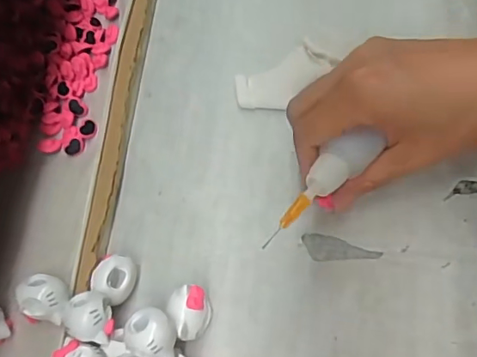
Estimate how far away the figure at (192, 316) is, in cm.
24.2
